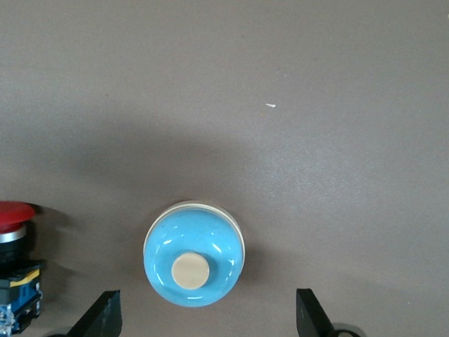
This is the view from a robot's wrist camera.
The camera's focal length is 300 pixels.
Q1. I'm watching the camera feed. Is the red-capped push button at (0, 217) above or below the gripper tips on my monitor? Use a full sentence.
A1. In the picture, the red-capped push button at (0, 217) is above the gripper tips.

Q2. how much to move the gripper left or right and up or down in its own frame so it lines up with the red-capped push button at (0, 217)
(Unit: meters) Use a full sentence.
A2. To line the gripper up with the red-capped push button at (0, 217) in its own frame, it should move 0.12 m left and 0.04 m up.

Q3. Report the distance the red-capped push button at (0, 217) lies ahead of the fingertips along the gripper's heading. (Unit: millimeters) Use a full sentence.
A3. To be level with the red-capped push button at (0, 217), the gripper must still advance 8 mm.

